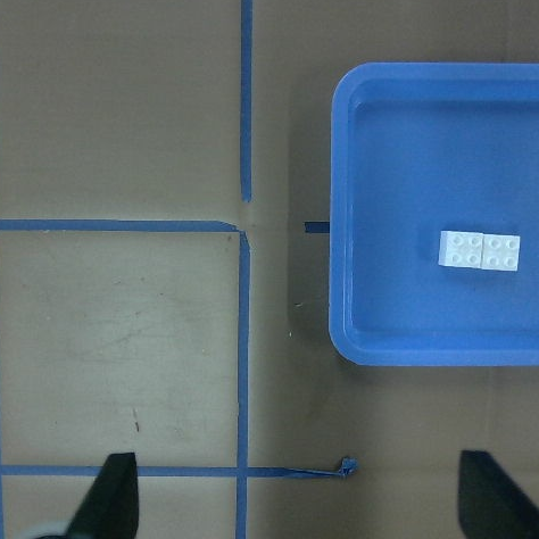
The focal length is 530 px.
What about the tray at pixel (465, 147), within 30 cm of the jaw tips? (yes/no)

No

